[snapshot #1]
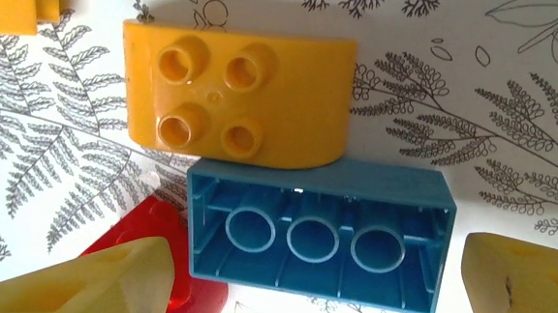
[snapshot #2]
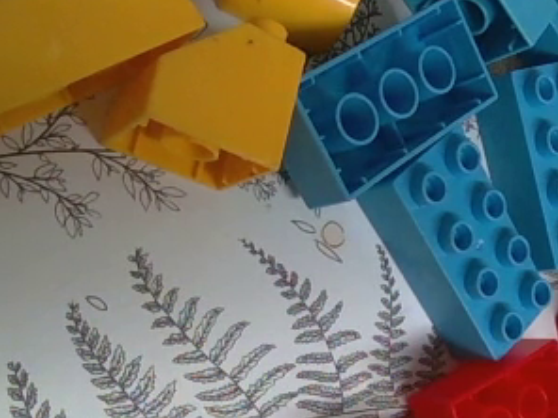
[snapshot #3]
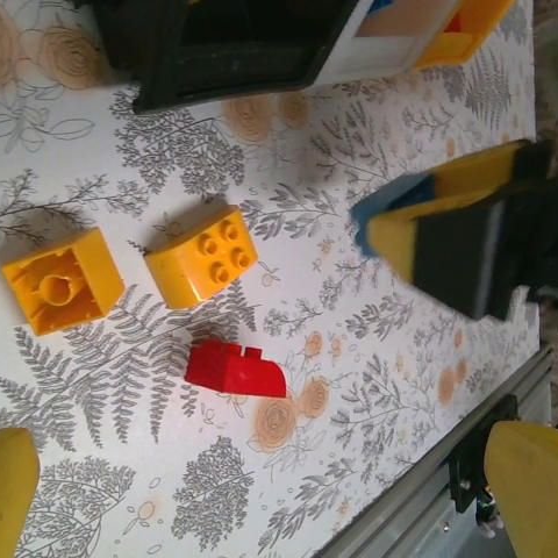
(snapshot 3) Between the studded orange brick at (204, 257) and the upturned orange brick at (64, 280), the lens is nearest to the upturned orange brick.
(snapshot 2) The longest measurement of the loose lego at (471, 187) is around 61 mm.
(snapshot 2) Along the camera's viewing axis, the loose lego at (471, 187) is 213 mm out.
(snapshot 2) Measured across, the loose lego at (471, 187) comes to 36 mm.
